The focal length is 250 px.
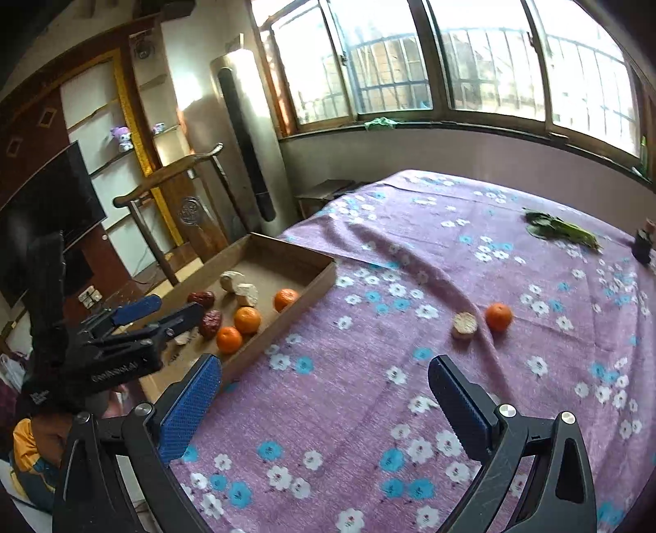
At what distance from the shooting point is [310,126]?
1.78 meters

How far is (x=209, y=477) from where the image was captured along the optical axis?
17.3cm

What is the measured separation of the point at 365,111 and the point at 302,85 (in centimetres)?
66.0

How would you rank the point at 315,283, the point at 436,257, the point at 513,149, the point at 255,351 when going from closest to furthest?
the point at 255,351 → the point at 315,283 → the point at 436,257 → the point at 513,149

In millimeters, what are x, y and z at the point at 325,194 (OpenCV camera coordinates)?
(6, -565, 1549)

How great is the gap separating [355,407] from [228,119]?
2.04 m

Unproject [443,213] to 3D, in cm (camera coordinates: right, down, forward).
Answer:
(24.7, -14.4, 46.8)

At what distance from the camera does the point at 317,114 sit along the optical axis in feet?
5.80

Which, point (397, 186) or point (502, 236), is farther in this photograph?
point (397, 186)

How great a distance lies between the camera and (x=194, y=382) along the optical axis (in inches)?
3.25

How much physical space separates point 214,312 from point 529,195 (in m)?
0.74

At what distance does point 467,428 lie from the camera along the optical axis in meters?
0.07

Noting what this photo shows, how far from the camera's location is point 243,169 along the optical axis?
1.80m

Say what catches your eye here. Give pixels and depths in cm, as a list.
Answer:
- tablecloth (369,410): 21.0 cm
- pale chunk (464,325): 23.8 cm

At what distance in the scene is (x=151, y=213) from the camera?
164.6cm

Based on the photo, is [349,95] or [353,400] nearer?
[353,400]

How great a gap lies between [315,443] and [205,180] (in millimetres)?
2073

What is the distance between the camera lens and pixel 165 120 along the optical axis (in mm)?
1353
